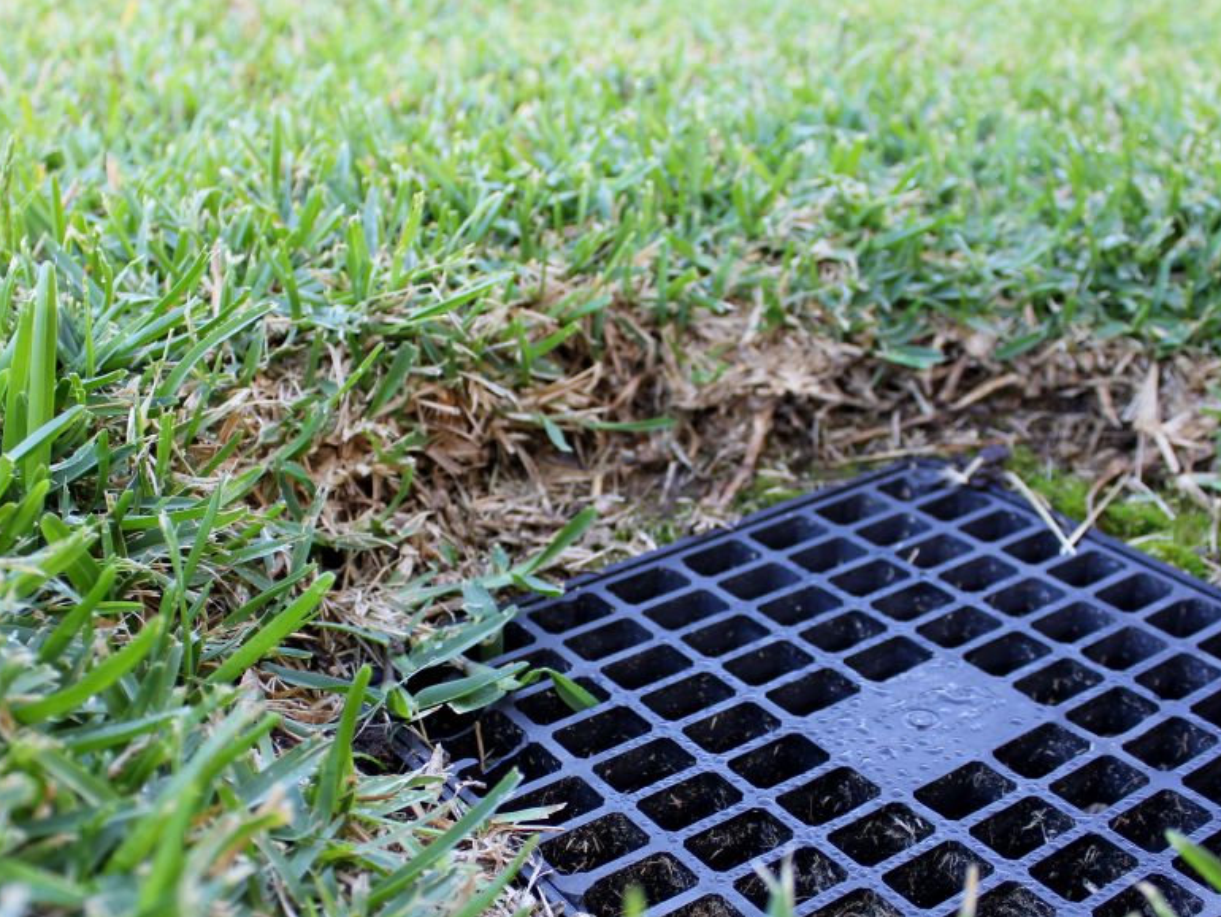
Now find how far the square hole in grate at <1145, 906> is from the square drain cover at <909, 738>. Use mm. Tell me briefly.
103 mm or so.
